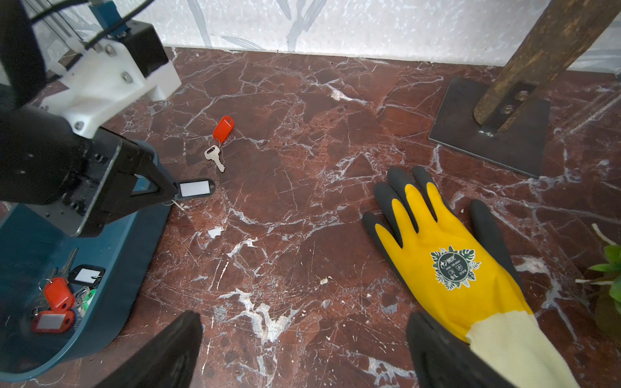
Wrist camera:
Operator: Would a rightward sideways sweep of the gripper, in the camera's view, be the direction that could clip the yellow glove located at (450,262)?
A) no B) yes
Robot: B) yes
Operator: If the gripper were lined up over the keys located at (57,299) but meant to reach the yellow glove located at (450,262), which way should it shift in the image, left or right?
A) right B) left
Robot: A) right
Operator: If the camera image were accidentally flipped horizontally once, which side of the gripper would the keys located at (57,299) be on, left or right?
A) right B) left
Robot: A) right
